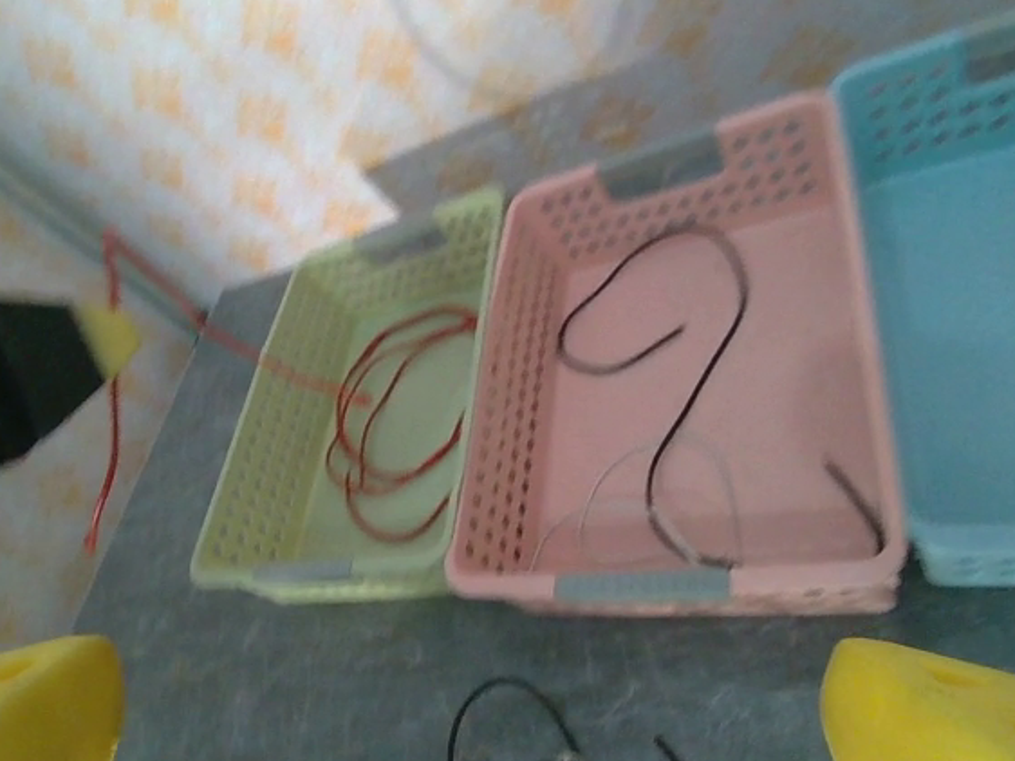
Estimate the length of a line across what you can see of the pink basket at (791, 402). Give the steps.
Actual span ≈ 21.6 cm
Edge pixels: (481, 358), (879, 352)
Span in pixels = √((879 − 481)² + (358 − 352)²) = 398 px
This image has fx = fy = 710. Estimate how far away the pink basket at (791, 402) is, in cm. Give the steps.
Depth = focal length × actual span ÷ span in pixels = 710 × 21.6 ÷ 398 = 38.5 cm
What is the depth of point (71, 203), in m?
0.75
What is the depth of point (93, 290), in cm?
79.2
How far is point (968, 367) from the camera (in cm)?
36.4
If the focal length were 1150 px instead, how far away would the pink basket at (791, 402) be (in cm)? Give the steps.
Depth = focal length × actual span ÷ span in pixels = 1150 × 21.6 ÷ 398 = 62.4 cm
